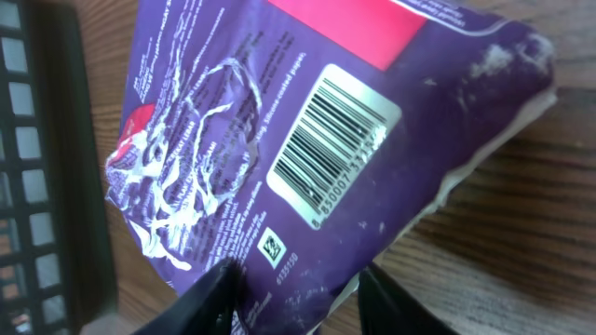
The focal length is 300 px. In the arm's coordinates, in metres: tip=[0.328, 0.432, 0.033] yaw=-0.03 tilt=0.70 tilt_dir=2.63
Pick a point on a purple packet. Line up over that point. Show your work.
Purple packet: at (318, 110)
Spot straight below the gripper: (294, 276)
Offset right in the image ≈ 0.017 m
Offset up in the image ≈ 0.051 m
Image right, in the arm's axes = (cos(yaw), sin(yaw)) = (cos(-0.03), sin(-0.03)) = (1.000, -0.030)
Image up, in the arm's axes = (-sin(yaw), cos(yaw)) = (0.030, 1.000)
Move = offset right * image right + offset up * image up = 0.017 * (1.000, -0.030) + 0.051 * (0.030, 1.000) = (0.019, 0.050) m
New position = tip + move = (0.328, 0.432) + (0.019, 0.050) = (0.347, 0.482) m
Length of the move = sqrt(0.019^2 + 0.050^2) = 0.053 m
Lined up to begin with (within 0.02 m)? 0.053 >= 0.02, so no
